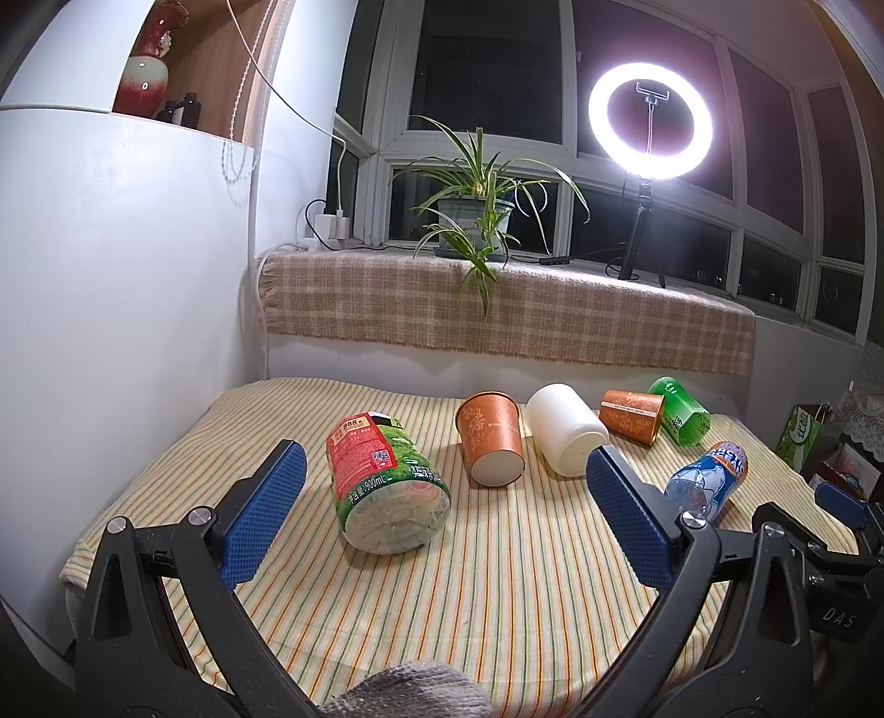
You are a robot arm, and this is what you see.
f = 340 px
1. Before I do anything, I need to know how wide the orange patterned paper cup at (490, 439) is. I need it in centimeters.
5.9 centimeters
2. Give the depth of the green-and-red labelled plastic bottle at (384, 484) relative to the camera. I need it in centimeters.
20.3 centimeters
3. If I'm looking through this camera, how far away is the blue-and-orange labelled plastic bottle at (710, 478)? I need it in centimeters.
22.0 centimeters
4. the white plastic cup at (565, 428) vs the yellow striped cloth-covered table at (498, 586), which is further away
the white plastic cup
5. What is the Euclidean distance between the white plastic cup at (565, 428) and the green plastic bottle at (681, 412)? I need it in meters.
0.222 meters
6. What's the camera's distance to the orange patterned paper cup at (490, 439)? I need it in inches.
12.1 inches
